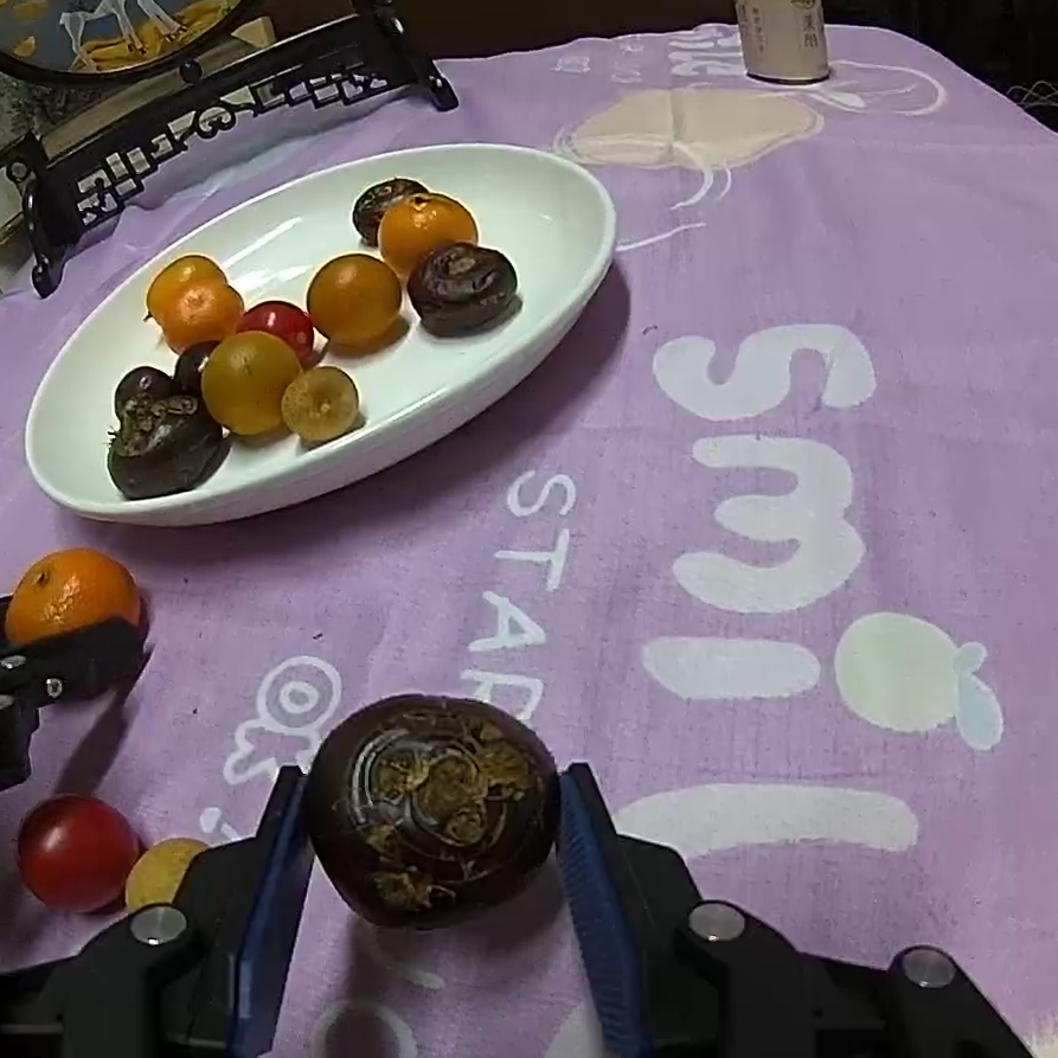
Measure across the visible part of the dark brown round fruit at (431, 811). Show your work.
Physical span ≈ 3.9 cm
Endpoints: (431, 696), (431, 928)
Span in pixels = 928 - 696 = 232 px
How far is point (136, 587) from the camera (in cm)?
21.6
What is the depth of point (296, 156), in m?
0.519
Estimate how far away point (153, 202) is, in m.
0.568
